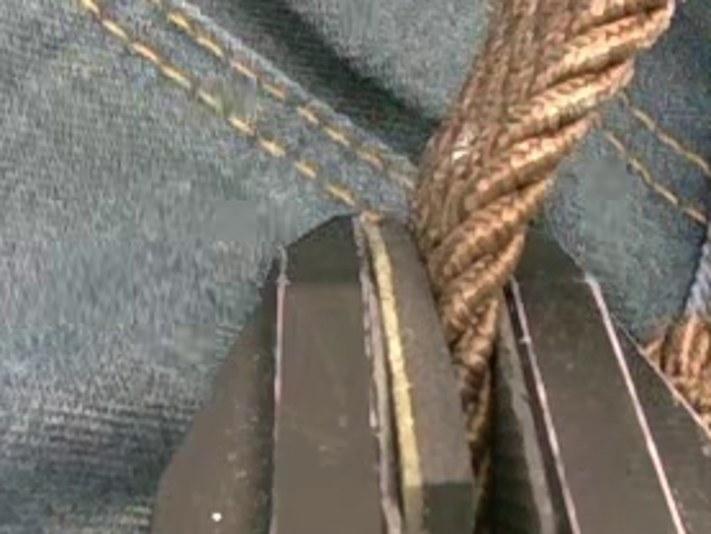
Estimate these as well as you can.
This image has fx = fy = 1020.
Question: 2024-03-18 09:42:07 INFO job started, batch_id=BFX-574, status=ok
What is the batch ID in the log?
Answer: The batch ID is BFX-574.

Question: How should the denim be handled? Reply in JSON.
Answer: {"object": "denim", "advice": "Pinch a loose fold of the fabric and lift gently so it doesn't snag."}

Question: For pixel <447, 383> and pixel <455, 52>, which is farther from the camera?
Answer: pixel <455, 52>

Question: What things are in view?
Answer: Blue denim fabric with yellowish stitching, a brown twisted cord-like item and dark gripper jaws are in view.

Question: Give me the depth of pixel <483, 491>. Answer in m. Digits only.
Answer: 0.070

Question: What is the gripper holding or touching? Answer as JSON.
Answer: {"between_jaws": "brown twisted or braided cord-like item"}

